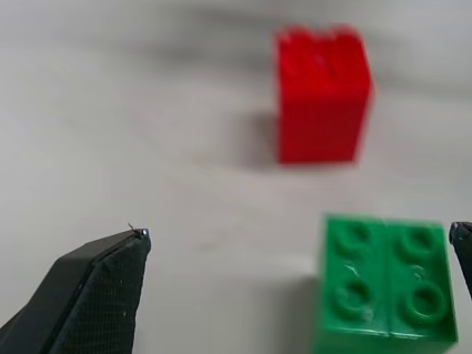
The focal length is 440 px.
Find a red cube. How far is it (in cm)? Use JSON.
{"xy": [325, 87], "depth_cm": 14.5}
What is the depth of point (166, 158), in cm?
17.7
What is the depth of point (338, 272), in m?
0.109
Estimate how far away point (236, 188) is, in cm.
16.9
